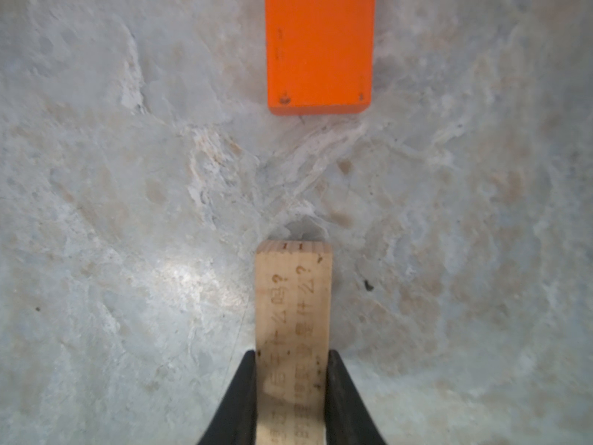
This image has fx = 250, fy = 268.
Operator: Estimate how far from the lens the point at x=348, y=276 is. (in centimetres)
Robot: It's 9.6 cm away.
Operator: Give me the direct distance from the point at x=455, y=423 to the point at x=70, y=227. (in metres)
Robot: Roughly 0.178 m.
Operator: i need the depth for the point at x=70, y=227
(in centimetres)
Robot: 10.1 cm from the camera.
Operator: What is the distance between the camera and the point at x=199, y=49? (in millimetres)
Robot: The depth is 84 mm.
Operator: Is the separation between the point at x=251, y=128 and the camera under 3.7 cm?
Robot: no
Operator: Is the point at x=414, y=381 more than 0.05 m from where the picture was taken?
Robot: yes
